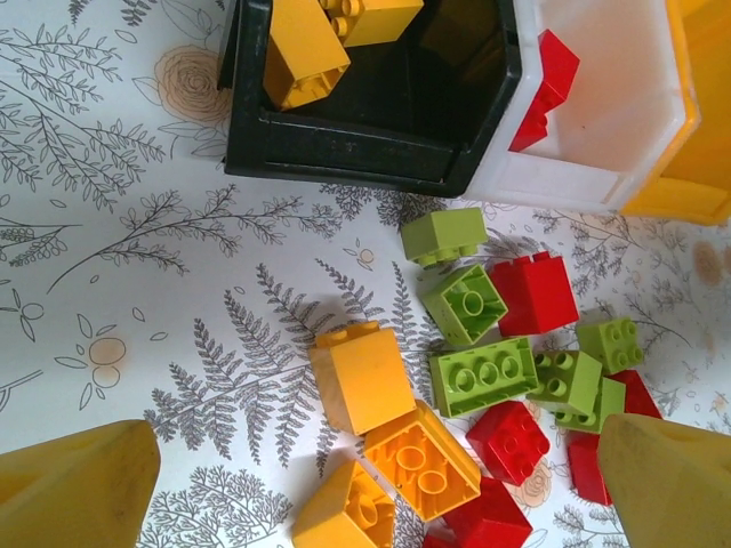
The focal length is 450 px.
- Can you tell me which is farther away, the orange-yellow lego located at <351, 513> or the black bin? Answer in a sentence.
- Seen from the camera, of the orange-yellow lego located at <351, 513> and the black bin the further one is the black bin.
- Width across the orange-yellow plastic brick located at <412, 450>, please. Measure in centimetres. Answer in a sentence.
- Measured across, the orange-yellow plastic brick located at <412, 450> comes to 3.5 cm.
- Length of the orange-yellow plastic brick located at <412, 450>? Measure in centimetres. Answer in a sentence.
- The longest visible dimension of the orange-yellow plastic brick located at <412, 450> is 5.1 cm.
- Please tell me the depth of the orange-yellow plastic brick located at <412, 450> as seen from the camera. Measure in centimetres. Answer in a sentence.
- The orange-yellow plastic brick located at <412, 450> is at a depth of 20.5 cm.
